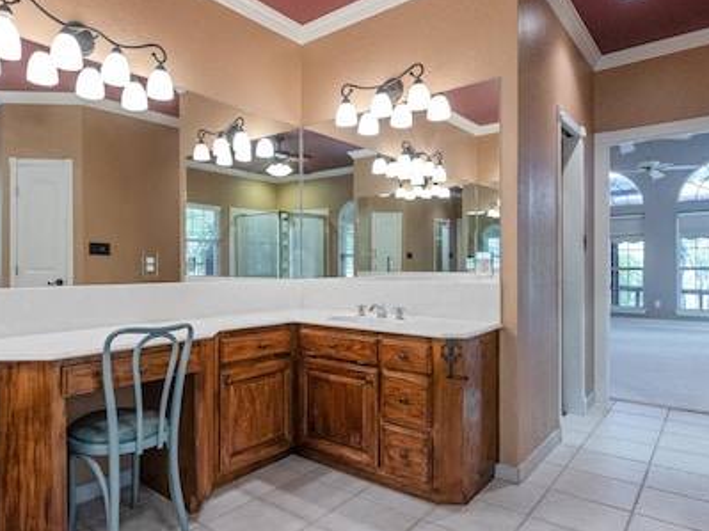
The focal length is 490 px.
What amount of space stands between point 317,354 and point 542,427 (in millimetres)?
1451

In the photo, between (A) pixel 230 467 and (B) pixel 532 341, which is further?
(B) pixel 532 341

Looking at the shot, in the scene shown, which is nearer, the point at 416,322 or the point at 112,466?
the point at 112,466

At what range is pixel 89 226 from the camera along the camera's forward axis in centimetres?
224

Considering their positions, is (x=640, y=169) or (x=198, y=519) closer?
(x=198, y=519)

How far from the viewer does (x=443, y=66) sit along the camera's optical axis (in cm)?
297

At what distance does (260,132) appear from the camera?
130 inches

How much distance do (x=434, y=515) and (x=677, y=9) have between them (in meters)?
3.50

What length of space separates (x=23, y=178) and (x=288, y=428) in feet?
6.13

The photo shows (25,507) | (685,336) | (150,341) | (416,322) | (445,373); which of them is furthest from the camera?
(685,336)

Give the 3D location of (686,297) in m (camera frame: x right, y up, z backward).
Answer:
(6.57, -0.68, -10.91)

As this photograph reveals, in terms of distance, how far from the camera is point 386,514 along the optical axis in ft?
7.45

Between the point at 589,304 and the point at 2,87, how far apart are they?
4.15 meters

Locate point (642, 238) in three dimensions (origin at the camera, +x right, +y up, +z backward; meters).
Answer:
(5.95, 0.52, -11.35)

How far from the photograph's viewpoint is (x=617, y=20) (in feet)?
12.0

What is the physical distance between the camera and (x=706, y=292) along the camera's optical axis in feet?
35.4

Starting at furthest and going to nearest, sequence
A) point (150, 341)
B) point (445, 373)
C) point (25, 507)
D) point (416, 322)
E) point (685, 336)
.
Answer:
point (685, 336) > point (416, 322) > point (445, 373) > point (150, 341) > point (25, 507)

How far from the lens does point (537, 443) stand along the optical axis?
299 centimetres

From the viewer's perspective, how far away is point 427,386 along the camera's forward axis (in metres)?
2.39

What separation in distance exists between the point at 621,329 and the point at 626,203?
3.33 meters

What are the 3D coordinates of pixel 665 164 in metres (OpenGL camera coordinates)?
(5.62, 1.83, -10.04)

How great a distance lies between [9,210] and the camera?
198cm

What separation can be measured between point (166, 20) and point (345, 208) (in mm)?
1584
